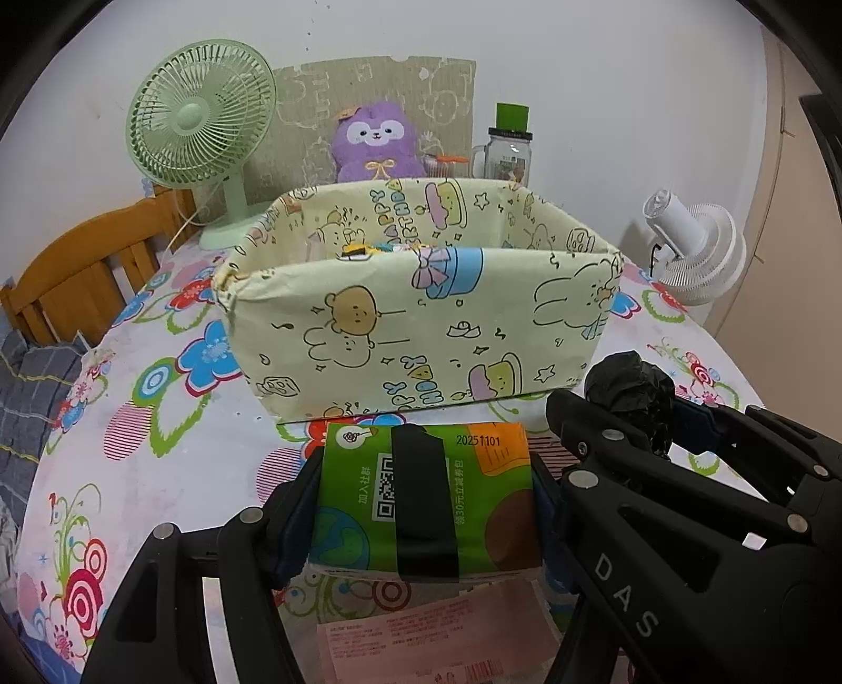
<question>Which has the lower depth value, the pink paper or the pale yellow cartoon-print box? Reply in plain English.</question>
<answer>The pink paper sits closer.</answer>
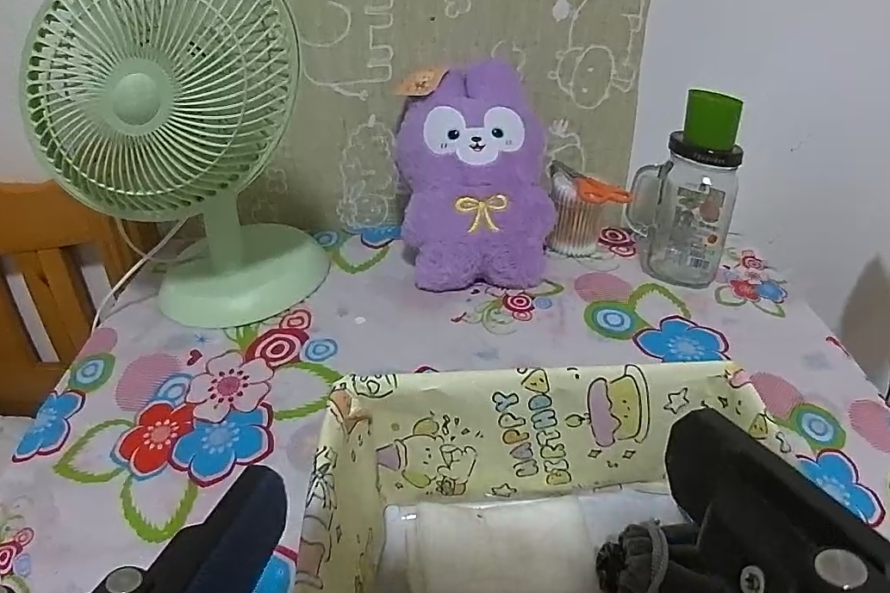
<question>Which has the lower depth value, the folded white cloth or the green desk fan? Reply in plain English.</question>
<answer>The folded white cloth sits closer.</answer>
